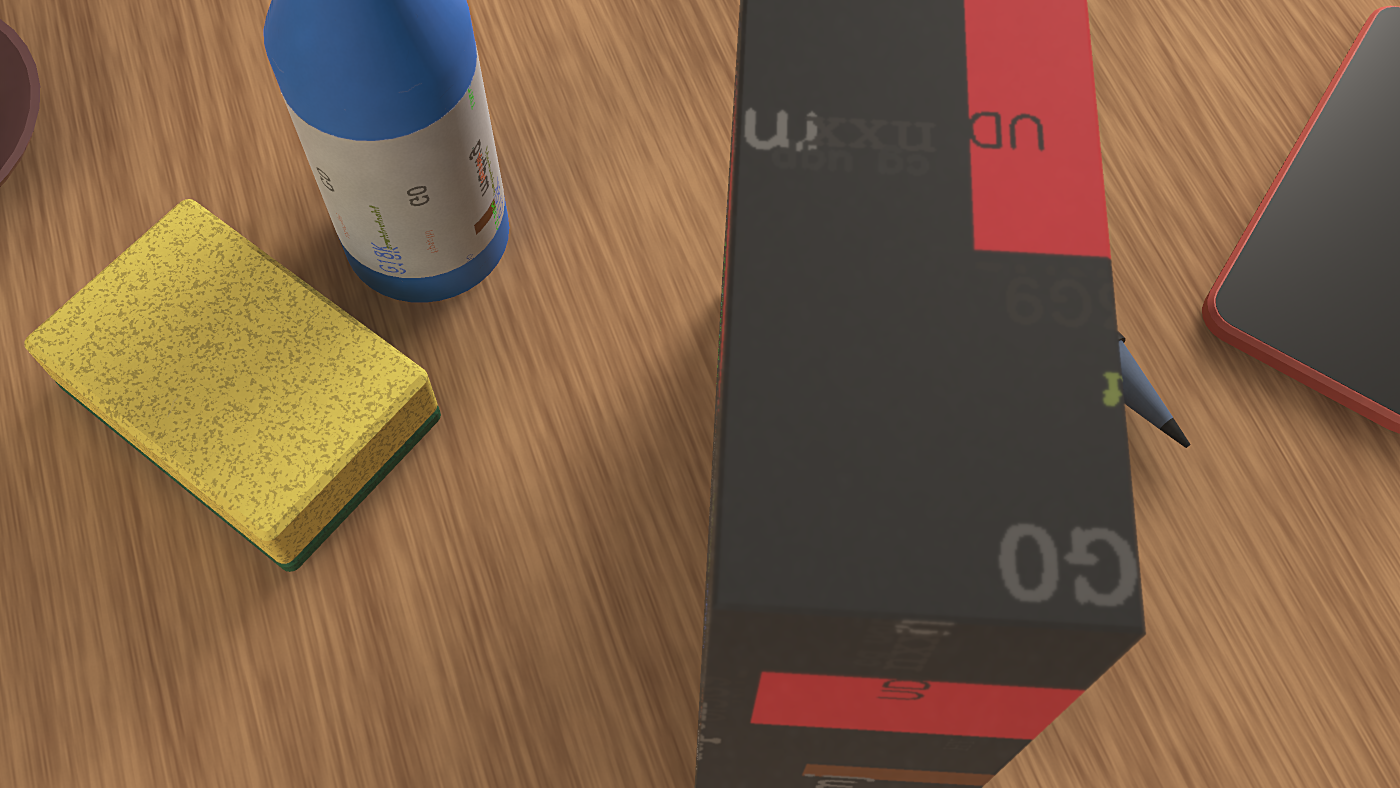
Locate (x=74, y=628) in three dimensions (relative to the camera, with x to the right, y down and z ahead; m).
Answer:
(-0.175, 0.066, 0.387)

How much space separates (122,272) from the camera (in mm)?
406

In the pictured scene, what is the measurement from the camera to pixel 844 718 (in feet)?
0.808

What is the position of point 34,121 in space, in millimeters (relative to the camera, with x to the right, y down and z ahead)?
(-211, -86, 438)

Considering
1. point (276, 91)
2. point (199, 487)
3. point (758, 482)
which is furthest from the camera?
point (276, 91)

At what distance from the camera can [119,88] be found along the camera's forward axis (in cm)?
47.1

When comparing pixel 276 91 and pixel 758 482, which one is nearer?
pixel 758 482

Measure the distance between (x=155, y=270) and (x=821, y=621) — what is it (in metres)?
0.284

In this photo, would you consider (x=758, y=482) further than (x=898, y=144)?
No

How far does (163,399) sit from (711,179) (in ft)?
0.606

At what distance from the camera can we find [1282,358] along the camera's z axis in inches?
16.71

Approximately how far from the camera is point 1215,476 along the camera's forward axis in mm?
414

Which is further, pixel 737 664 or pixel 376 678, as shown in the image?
pixel 376 678

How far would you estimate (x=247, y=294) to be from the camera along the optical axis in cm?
40.3

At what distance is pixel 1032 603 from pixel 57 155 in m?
0.386

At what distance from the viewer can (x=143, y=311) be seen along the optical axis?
40.0 cm

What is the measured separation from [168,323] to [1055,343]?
27.9 centimetres

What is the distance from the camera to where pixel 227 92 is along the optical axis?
471 mm

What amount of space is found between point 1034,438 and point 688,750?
200mm

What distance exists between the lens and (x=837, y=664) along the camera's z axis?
8.47 inches

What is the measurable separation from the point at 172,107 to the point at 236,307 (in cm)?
10.7

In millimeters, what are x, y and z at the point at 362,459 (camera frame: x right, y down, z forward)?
(-95, 18, 389)

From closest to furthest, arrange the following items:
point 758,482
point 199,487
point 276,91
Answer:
point 758,482, point 199,487, point 276,91
